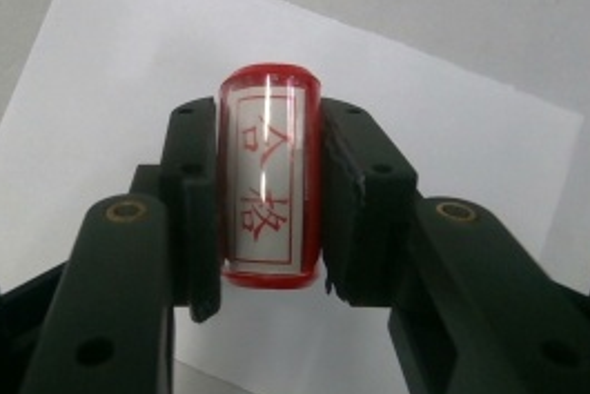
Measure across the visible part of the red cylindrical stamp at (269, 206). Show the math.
True span ≈ 4.7 cm
Edge pixels: (269, 65), (269, 288)
Span in pixels = 288 - 65 = 223 px
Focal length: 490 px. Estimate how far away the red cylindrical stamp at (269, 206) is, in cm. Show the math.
Distance from the camera = focal length * true span / span in pixels = 490 * 4.7 / 223 = 10.3 cm
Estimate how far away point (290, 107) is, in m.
0.102
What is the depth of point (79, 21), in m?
0.138
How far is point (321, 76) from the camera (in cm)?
13.6
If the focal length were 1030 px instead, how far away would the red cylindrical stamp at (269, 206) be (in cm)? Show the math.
Distance from the camera = focal length * true span / span in pixels = 1030 * 4.7 / 223 = 21.7 cm
